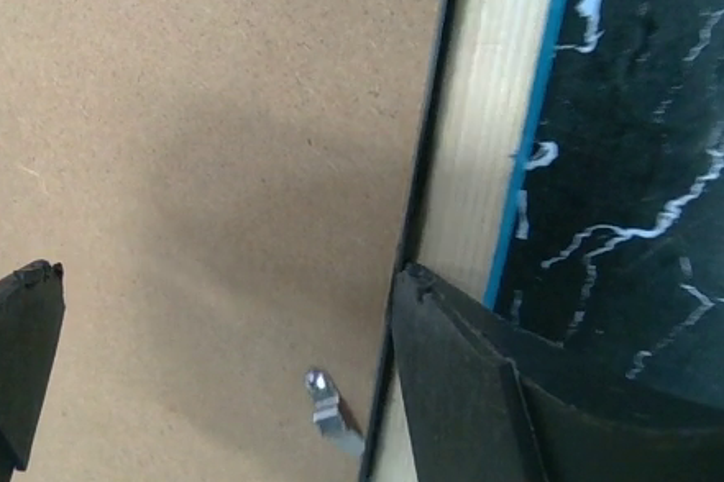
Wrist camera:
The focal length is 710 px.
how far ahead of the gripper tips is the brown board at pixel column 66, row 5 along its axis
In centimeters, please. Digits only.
7.5
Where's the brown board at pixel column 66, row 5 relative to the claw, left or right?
left
